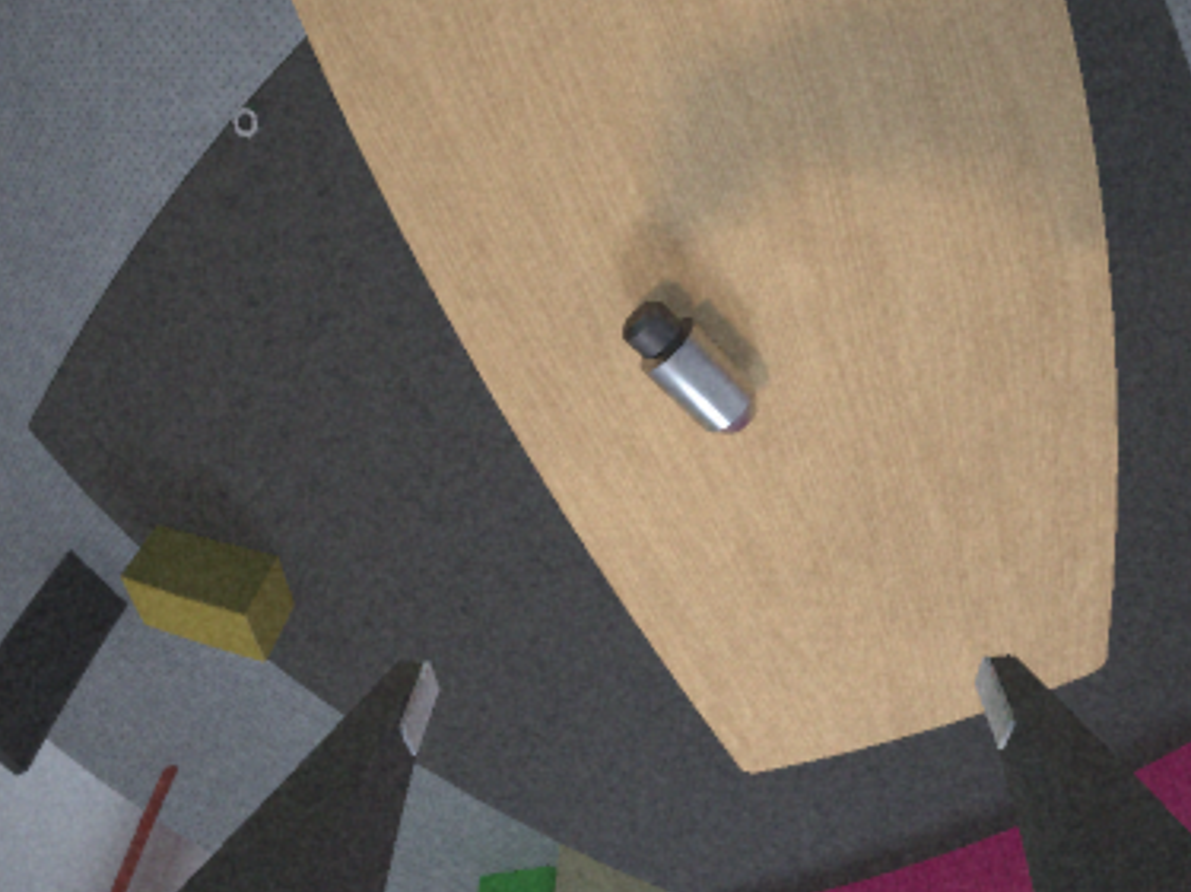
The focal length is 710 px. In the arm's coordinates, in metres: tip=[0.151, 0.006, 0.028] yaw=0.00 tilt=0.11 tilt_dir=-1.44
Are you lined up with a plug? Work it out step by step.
Plug: pixel (690, 369)
Going straight down, the gripper lands at: (698, 356)
Error right in the image ≈ -0.003 m
Error up in the image ≈ -0.004 m
Image right, in the arm's axes = (cos(yaw), sin(yaw)) = (cos(0.00), sin(0.00)) = (1.000, 0.000)
Image up, in the arm's axes = (-sin(yaw), cos(yaw)) = (0.000, 1.000)
Move = error right · image right + error up · image up = -0.003 · (1.000, 0.000) + (-0.004) · (0.000, 1.000) = (-0.003, -0.004) m
Target = tip + move = (0.151, 0.006) + (-0.003, -0.004) = (0.148, 0.002) m
Length of the move = √((-0.003)² + (-0.004)²) = 0.005 m
Lined up (within 0.02 m)? 0.005 < 0.02, so yes
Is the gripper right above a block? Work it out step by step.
Block: pixel (211, 592)
Going straight down, the gripper lands at: (698, 356)
Error right in the image ≈ -0.229 m
Error up in the image ≈ -0.114 m
Image right, in the arm's axes = (cos(yaw), sin(yaw)) = (cos(0.00), sin(0.00)) = (1.000, 0.000)
Image up, in the arm's axes = (-sin(yaw), cos(yaw)) = (0.000, 1.000)
Move = error right · image right + error up · image up = -0.229 · (1.000, 0.000) + (-0.114) · (0.000, 1.000) = (-0.229, -0.114) m
Target = tip + move = (0.151, 0.006) + (-0.229, -0.114) = (-0.078, -0.108) m
Length of the move = √((-0.229)² + (-0.114)²) = 0.256 m
Lined up (within 0.02 m)? 0.256 ≥ 0.02, so no
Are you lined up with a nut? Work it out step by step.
Nut: pixel (242, 125)
Going straight down, the gripper lands at: (698, 356)
Error right in the image ≈ -0.152 m
Error up in the image ≈ 0.082 m
Image right, in the arm's axes = (cos(yaw), sin(yaw)) = (cos(0.00), sin(0.00)) = (1.000, 0.000)
Image up, in the arm's axes = (-sin(yaw), cos(yaw)) = (0.000, 1.000)
Move = error right · image right + error up · image up = -0.152 · (1.000, 0.000) + 0.082 · (0.000, 1.000) = (-0.152, 0.082) m
Target = tip + move = (0.151, 0.006) + (-0.152, 0.082) = (-0.001, 0.088) m
Length of the move = √((-0.152)² + 0.082²) = 0.173 m
Lined up (within 0.02 m)? 0.173 ≥ 0.02, so no
